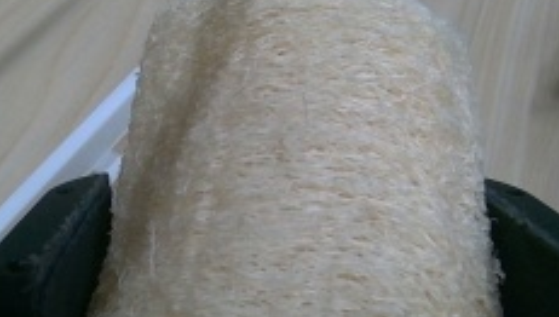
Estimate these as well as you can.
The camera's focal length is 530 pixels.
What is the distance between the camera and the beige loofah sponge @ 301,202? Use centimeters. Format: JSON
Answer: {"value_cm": 6.6}
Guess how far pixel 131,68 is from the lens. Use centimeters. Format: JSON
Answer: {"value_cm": 21.0}
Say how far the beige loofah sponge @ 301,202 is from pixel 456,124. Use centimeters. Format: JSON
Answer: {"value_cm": 3.1}
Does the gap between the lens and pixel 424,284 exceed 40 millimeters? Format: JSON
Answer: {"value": true}
